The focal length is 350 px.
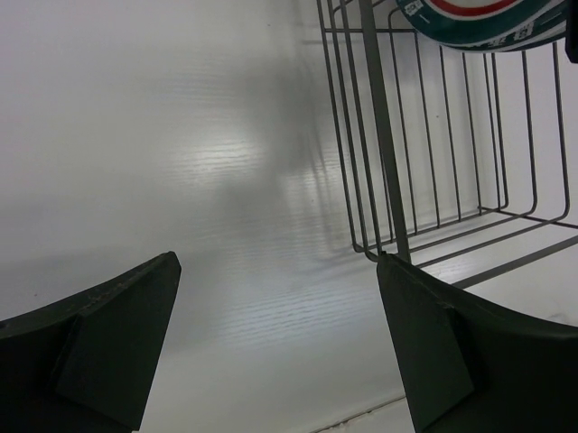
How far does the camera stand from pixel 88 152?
0.243 m

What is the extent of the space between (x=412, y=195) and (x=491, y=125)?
0.139 meters

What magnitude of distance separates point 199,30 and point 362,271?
0.251 meters

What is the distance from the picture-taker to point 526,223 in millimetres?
435

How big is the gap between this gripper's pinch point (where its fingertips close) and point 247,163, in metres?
0.155

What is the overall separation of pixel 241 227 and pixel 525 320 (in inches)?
9.15

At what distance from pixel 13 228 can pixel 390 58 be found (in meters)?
0.339

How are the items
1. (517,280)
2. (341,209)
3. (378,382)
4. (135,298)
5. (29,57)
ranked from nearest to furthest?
(135,298) → (29,57) → (341,209) → (378,382) → (517,280)

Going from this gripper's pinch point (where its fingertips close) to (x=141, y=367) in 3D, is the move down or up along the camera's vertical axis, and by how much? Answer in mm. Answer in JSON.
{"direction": "down", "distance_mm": 29}

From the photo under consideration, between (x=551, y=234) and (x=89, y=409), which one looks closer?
(x=89, y=409)

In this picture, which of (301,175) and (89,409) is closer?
(89,409)

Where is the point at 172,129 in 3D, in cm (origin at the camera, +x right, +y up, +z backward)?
(-9.0, 6.6, -26.4)

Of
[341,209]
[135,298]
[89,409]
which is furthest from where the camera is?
[341,209]

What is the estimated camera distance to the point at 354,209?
1.089ft

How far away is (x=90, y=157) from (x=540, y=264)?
20.29 inches

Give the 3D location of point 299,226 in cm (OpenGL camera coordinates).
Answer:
(0.6, -0.9, -31.0)

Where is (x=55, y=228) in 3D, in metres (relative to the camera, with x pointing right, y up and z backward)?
(-0.161, -0.008, -0.238)

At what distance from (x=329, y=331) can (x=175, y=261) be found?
0.219 metres

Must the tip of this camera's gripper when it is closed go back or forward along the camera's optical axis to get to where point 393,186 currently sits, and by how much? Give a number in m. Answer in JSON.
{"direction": "forward", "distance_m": 0.074}

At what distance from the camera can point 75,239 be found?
0.243 meters

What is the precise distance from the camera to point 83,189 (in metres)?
0.243

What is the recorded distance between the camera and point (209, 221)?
278 mm

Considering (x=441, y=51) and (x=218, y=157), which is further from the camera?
(x=441, y=51)

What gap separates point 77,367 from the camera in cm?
7.9

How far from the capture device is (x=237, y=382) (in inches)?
11.64

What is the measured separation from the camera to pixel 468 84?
38.3 centimetres

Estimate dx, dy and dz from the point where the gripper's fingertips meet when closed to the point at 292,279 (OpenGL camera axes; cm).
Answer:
(0.6, -3.6, -16.1)
